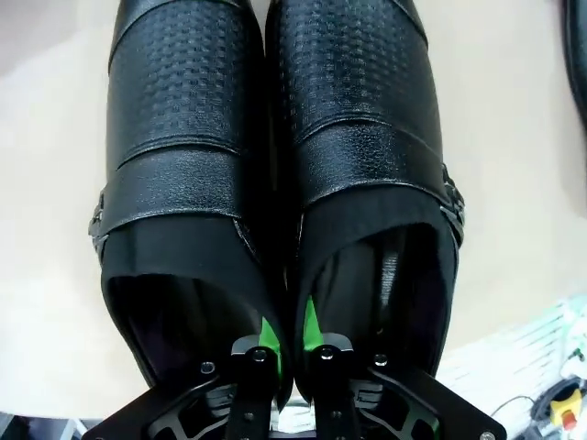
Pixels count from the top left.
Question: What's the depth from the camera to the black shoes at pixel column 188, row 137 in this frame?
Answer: Somewhere near 110mm.

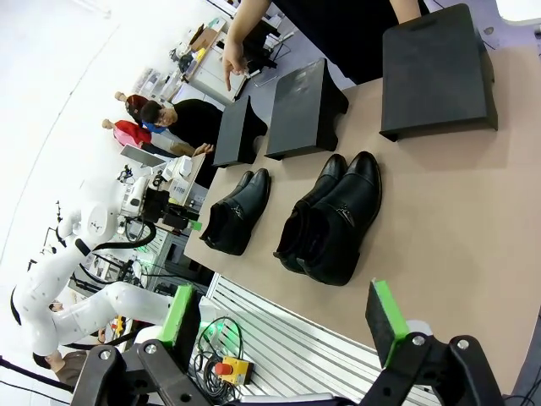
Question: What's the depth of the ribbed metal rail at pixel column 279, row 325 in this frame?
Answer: Somewhere near 823mm.

